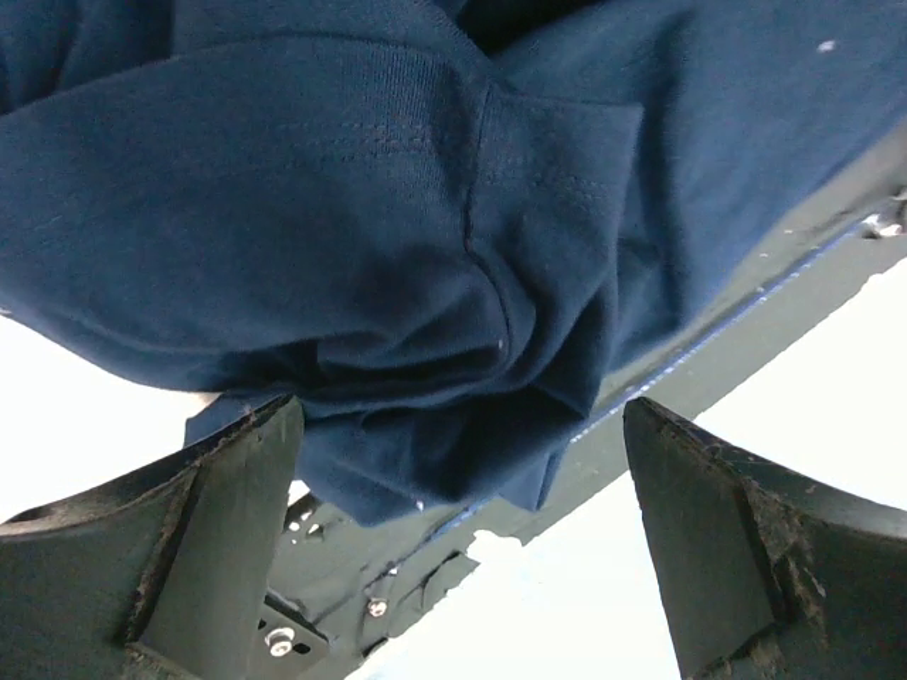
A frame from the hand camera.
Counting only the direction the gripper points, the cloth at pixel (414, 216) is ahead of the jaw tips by 2cm.
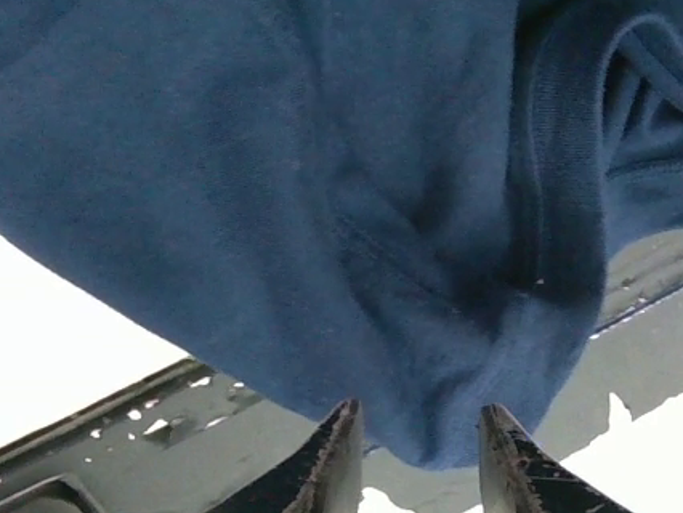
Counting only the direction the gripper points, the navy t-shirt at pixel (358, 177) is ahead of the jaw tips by 8cm.
